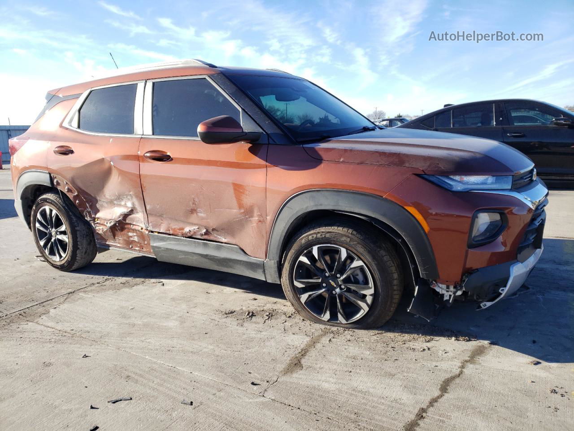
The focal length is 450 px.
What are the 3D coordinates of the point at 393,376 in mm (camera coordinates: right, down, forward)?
(589, 896, 2477)

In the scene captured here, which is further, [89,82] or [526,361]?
[89,82]

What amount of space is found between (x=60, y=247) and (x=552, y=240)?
512 cm

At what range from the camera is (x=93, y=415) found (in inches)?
87.1

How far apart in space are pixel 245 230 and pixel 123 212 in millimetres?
1269

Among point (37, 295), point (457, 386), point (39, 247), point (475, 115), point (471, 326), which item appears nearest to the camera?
point (457, 386)

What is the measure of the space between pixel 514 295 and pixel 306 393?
1999mm

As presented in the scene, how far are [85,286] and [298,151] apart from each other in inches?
97.8

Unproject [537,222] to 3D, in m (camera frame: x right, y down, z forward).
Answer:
(1.62, 0.04, 2.88)

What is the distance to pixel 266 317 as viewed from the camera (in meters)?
3.29

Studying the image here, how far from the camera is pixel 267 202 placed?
9.98 feet

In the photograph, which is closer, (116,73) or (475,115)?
(116,73)

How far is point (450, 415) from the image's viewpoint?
6.97ft

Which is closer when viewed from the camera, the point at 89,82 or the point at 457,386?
the point at 457,386

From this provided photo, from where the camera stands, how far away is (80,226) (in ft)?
13.8

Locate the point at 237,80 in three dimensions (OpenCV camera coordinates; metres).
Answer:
(-0.37, -1.03, 3.39)

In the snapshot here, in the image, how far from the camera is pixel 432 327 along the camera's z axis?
305 centimetres

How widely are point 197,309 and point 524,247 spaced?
2345mm

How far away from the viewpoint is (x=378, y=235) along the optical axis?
282 cm

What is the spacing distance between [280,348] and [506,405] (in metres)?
1.29

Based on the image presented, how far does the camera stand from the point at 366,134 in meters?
3.39

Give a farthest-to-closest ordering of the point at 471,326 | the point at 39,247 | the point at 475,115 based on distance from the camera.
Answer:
the point at 475,115 > the point at 39,247 > the point at 471,326

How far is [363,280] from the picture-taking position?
2.90m
